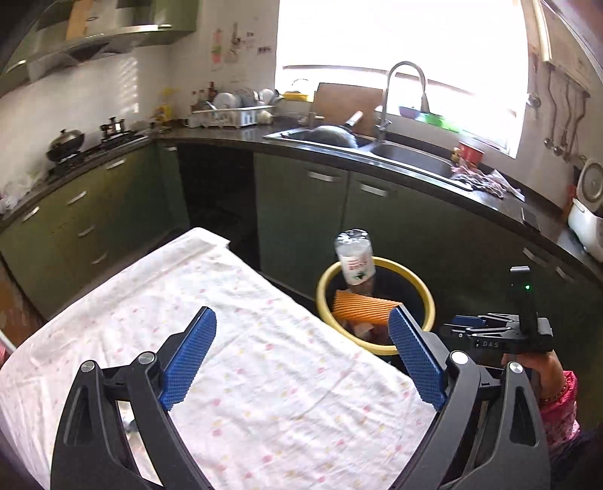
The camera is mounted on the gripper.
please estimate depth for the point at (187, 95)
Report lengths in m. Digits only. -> 1.400
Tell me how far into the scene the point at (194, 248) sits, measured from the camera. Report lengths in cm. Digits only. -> 39.7
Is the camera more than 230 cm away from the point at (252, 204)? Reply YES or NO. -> NO
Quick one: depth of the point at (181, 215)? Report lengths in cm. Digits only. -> 143.9
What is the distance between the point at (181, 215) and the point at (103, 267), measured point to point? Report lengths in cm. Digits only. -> 67.8
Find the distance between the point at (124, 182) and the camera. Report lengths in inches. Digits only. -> 42.9
